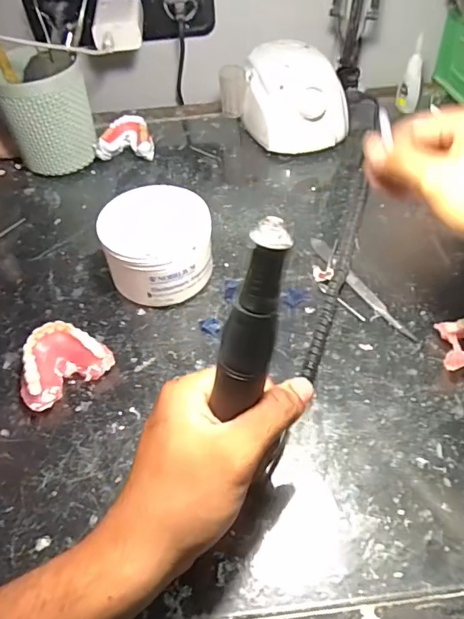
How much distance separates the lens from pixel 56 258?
459 mm

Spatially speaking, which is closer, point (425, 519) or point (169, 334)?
point (425, 519)

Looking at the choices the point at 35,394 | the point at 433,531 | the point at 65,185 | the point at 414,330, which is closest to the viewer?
the point at 433,531

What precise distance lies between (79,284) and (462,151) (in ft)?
1.05

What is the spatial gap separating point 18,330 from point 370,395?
0.942ft

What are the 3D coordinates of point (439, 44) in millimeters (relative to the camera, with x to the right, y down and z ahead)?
(274, -350, 638)

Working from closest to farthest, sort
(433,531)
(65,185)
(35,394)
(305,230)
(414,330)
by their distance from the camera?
(433,531), (35,394), (414,330), (305,230), (65,185)

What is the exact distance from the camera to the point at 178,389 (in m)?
0.26

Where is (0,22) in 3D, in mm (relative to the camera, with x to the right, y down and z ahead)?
(-246, -305, 512)

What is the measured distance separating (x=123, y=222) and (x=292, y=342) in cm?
16.7

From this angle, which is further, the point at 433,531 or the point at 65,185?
the point at 65,185

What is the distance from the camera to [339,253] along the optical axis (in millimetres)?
439

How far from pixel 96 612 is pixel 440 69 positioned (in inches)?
28.18

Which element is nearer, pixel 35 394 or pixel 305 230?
pixel 35 394

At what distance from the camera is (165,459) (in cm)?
23.7

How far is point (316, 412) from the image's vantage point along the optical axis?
343mm

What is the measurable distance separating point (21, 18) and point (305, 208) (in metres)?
0.39

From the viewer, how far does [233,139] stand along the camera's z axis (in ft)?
1.93

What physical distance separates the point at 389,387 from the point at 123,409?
19.6cm

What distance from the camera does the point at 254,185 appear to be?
1.726 ft

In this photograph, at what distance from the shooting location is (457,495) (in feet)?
1.00

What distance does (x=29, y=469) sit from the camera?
1.061ft

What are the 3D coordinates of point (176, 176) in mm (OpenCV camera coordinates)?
(-62, -148, 538)
